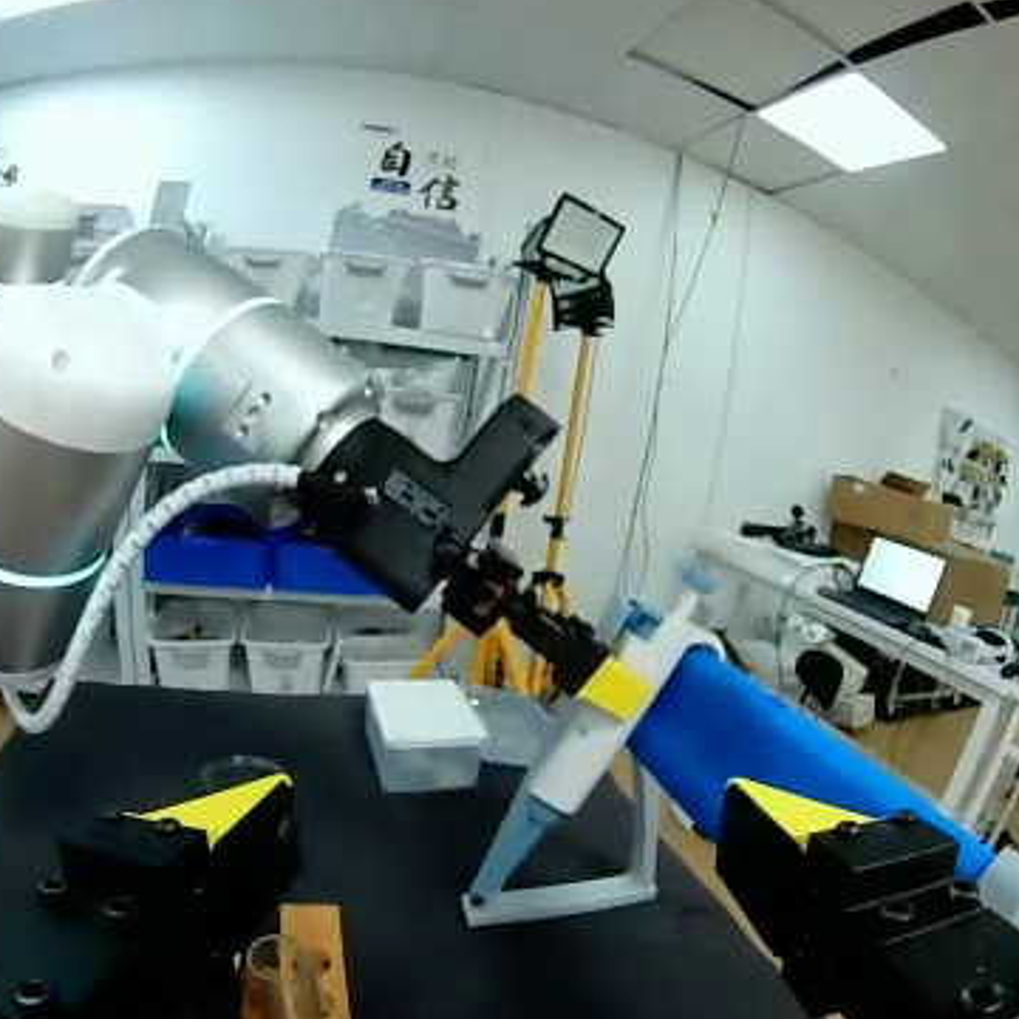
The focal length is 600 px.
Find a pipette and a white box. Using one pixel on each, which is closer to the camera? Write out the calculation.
Pipette: pixel (564, 768), depth ≈ 30.5 cm
White box: pixel (423, 737), depth ≈ 56.1 cm
Depths: 30.5 < 56.1
Answer: pipette
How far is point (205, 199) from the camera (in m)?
1.774
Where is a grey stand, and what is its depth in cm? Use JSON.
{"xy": [559, 893], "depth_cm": 43.8}
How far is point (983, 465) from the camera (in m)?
3.515
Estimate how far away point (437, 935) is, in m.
0.391
